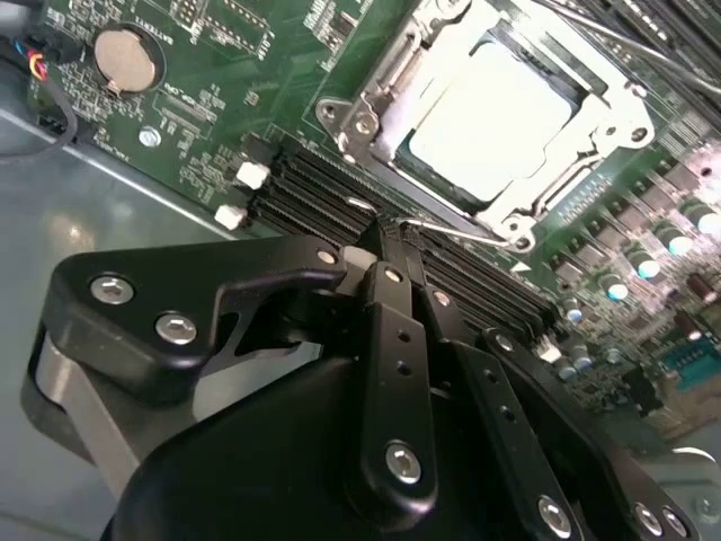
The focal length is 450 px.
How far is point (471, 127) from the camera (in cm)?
15.0
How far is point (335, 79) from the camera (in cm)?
15.2
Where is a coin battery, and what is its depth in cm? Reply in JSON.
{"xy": [124, 59], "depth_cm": 14.7}
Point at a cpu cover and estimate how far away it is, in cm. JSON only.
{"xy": [376, 95], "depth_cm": 14.9}
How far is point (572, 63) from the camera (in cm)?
14.2
